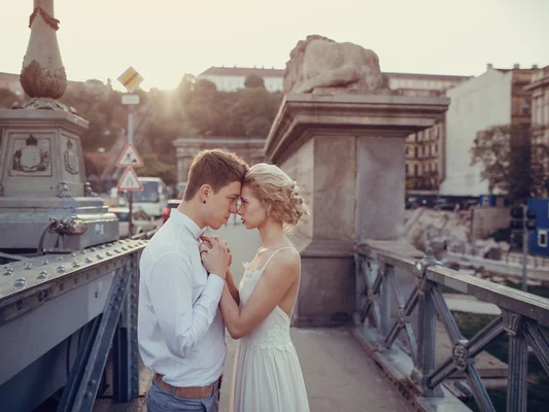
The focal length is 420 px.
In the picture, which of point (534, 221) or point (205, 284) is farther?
point (534, 221)

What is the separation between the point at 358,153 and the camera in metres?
5.11

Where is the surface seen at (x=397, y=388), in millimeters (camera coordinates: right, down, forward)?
(1014, 1514, 3518)

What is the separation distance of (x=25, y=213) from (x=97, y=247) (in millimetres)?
775

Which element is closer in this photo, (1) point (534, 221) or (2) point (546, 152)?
(1) point (534, 221)

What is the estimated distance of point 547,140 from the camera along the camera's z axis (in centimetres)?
3805

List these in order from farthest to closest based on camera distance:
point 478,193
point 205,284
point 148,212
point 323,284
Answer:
point 478,193 → point 148,212 → point 323,284 → point 205,284

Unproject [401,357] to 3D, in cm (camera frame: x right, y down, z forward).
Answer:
(119, 143, 400)

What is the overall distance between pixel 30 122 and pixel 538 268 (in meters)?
27.6

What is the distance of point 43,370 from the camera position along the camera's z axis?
2.57 metres

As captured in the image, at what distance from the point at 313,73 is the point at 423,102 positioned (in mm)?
1500

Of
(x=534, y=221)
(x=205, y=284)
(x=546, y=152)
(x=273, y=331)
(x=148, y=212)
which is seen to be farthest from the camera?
(x=546, y=152)

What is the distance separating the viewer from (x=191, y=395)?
69.9 inches

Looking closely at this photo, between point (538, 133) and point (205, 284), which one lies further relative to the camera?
point (538, 133)

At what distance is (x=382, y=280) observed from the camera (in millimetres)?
4223

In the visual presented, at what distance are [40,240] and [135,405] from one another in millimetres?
1557

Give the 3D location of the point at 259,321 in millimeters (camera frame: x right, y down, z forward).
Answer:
(-73, 543, 1970)

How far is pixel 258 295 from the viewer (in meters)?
2.00

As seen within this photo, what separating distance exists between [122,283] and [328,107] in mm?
2978

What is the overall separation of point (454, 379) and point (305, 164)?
10.0 ft

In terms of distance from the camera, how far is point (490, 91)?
1869 inches

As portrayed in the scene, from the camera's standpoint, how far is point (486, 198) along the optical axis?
3991 centimetres

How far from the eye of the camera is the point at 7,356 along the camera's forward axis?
1598 millimetres
